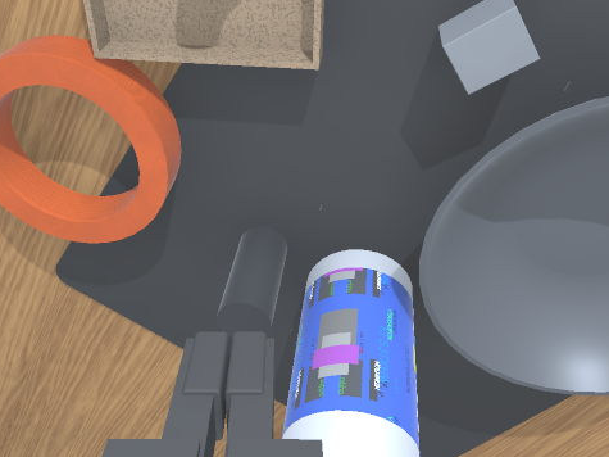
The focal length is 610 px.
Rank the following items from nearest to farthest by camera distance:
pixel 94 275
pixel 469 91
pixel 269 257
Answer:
1. pixel 469 91
2. pixel 269 257
3. pixel 94 275

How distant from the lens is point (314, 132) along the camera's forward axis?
11.47 inches

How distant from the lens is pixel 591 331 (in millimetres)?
325

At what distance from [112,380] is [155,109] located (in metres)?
0.24

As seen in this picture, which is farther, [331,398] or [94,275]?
[94,275]

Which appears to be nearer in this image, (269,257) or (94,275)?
(269,257)

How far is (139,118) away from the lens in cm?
26.9

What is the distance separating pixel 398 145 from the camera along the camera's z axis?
291mm

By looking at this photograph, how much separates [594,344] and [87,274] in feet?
0.95

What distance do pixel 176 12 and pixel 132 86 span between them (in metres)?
0.04

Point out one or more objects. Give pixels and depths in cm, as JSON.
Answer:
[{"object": "bowl", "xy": [572, 250], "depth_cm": 31.2}, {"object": "block", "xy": [487, 43], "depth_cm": 23.3}, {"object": "bottle", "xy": [355, 361], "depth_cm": 26.9}, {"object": "cylinder", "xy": [253, 283], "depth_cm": 29.4}]

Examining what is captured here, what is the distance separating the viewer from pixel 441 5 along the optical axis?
9.84 inches

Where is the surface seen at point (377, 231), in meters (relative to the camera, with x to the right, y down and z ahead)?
(0.039, 0.002, 0.323)

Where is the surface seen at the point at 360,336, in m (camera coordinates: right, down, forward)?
(0.026, 0.050, 0.281)

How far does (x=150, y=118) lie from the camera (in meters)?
0.27

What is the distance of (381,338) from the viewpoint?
283 mm

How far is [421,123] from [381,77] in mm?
30

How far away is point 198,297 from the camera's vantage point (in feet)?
1.21
